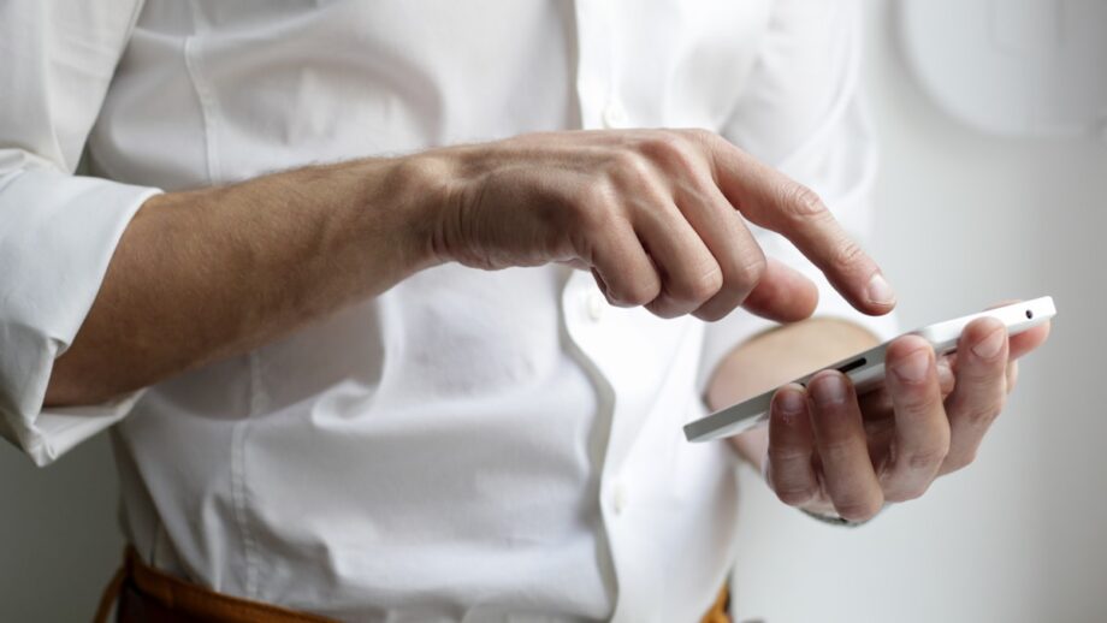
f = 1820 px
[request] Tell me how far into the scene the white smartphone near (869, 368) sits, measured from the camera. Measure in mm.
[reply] approx. 634mm
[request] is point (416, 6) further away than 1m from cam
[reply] no
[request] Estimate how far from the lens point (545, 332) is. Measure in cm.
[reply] approx. 75.5cm
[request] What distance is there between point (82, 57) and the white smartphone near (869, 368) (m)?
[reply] approx. 0.317m
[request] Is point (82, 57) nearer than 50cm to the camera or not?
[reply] no
